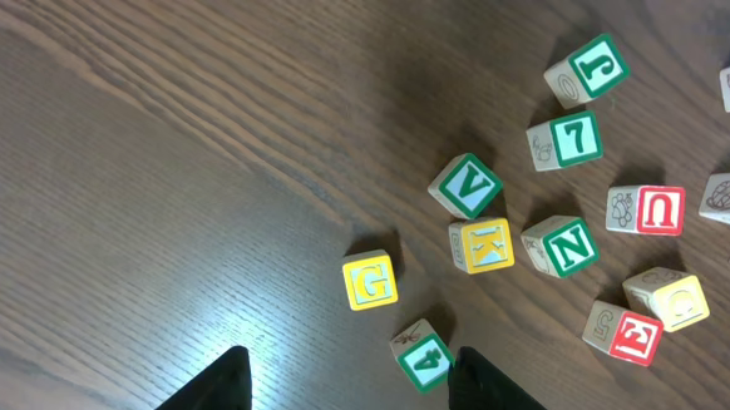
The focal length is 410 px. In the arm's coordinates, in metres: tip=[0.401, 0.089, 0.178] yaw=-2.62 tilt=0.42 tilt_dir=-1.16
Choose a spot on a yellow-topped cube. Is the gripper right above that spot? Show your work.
Yellow-topped cube: at (368, 273)
Spot straight below the gripper: (332, 266)
Gap right in the image ~ 0.021 m
Gap up in the image ~ -0.001 m
Image right, in the arm's axes = (cos(yaw), sin(yaw)) = (cos(-2.62), sin(-2.62)) = (-0.867, -0.498)
Image up, in the arm's axes = (-sin(yaw), cos(yaw)) = (0.498, -0.867)
Move = gap right * image right + gap up * image up = 0.021 * (-0.867, -0.498) + (-0.001) * (0.498, -0.867) = (-0.019, -0.010) m
Goal = tip + move = (0.401, 0.089) + (-0.019, -0.010) = (0.382, 0.079) m
Length of the move = sqrt((-0.019)**2 + (-0.010)**2) = 0.021 m
Lined up (within 0.02 m)? 0.021 >= 0.02, so no
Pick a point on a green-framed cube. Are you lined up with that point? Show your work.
Green-framed cube: at (465, 186)
Spot straight below the gripper: (332, 266)
Gap right in the image ~ 0.081 m
Gap up in the image ~ 0.054 m
Image right, in the arm's axes = (cos(yaw), sin(yaw)) = (cos(-2.62), sin(-2.62)) = (-0.867, -0.498)
Image up, in the arm's axes = (-sin(yaw), cos(yaw)) = (0.498, -0.867)
Move = gap right * image right + gap up * image up = 0.081 * (-0.867, -0.498) + 0.054 * (0.498, -0.867) = (-0.043, -0.087) m
Goal = tip + move = (0.401, 0.089) + (-0.043, -0.087) = (0.358, 0.002) m
Length of the move = sqrt((-0.043)**2 + (-0.087)**2) = 0.097 m
Lined up (within 0.02 m)? 0.097 >= 0.02, so no
